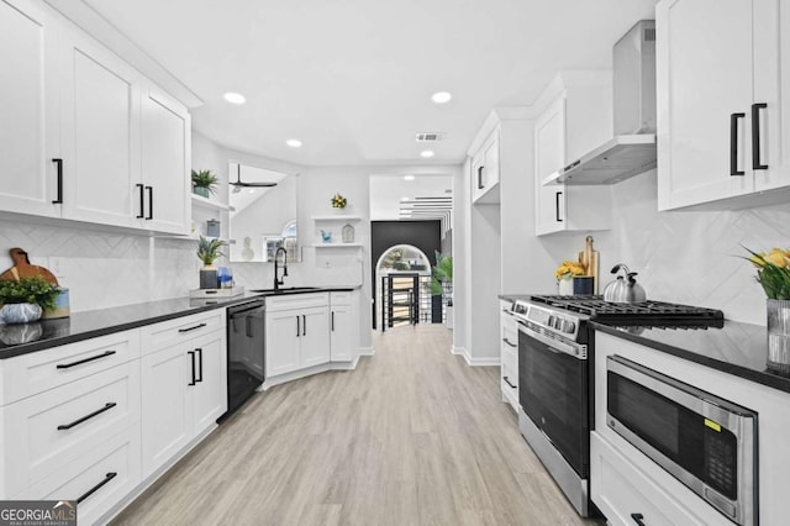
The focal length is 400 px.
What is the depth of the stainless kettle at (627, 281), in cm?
229.3
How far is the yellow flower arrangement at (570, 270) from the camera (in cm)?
317.4
